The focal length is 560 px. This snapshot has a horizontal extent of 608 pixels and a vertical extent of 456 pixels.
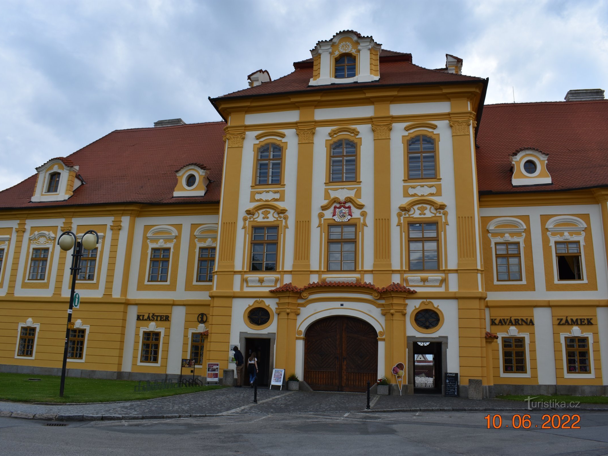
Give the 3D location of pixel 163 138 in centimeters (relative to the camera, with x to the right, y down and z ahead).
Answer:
(-848, -542, 3380)

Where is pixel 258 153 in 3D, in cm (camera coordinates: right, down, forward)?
(-200, -331, 2468)

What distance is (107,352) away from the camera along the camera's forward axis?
86.2ft

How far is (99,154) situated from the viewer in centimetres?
3342

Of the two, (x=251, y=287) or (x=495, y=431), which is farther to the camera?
(x=251, y=287)

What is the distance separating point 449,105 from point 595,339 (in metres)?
11.3

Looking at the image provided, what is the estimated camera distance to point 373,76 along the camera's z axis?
24.3m

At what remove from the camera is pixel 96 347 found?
2651cm

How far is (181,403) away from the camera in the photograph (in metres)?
16.3

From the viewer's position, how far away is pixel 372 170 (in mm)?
23193

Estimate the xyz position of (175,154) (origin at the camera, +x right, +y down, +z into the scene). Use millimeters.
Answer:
(-7275, -4186, 31612)

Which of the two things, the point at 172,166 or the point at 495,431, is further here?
the point at 172,166

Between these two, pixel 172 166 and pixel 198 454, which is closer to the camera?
pixel 198 454

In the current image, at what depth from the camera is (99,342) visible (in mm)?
26545

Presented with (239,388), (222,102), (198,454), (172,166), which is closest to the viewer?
(198,454)

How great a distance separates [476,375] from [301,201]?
9569 mm

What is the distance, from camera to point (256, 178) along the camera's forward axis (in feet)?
80.0

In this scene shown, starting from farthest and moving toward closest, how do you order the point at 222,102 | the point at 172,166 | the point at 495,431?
1. the point at 172,166
2. the point at 222,102
3. the point at 495,431

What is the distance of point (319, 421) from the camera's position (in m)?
13.5

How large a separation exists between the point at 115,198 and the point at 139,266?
3922 millimetres

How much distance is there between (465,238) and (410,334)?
428 centimetres

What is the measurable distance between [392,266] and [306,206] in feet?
14.4

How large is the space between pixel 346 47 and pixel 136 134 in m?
15.9
